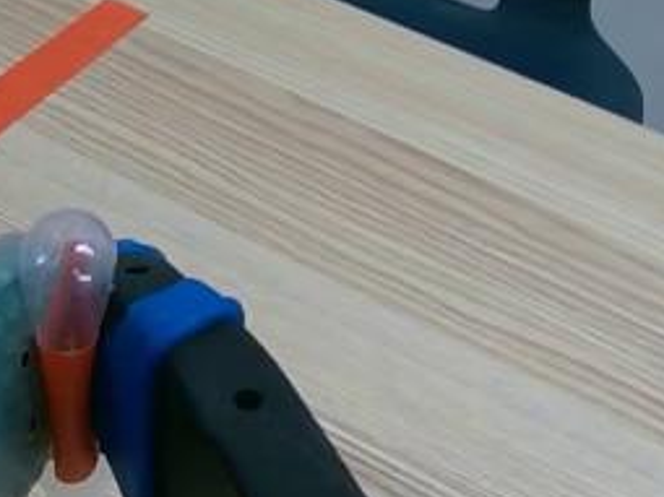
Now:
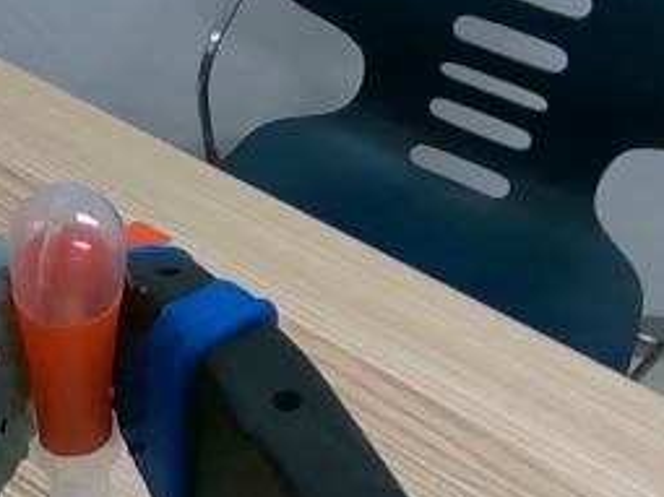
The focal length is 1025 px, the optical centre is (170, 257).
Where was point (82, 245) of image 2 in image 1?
moved
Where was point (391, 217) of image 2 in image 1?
hidden
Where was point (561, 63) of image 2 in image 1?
out of view
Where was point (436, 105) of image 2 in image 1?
out of view
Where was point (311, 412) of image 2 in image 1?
on the gripper
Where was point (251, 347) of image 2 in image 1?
on the gripper
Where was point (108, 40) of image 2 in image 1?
out of view
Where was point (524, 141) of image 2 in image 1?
out of view
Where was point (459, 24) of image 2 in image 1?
out of view
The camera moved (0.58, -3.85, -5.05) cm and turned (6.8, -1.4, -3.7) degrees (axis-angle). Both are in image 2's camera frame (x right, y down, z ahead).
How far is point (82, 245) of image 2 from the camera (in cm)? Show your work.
Same point in image 1: it moved, so can't triangulate
Depth by eye ≈ 9.4 cm
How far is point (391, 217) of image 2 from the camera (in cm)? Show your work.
Same point in image 1: hidden, so can't triangulate
Depth by eye ≈ 98.8 cm
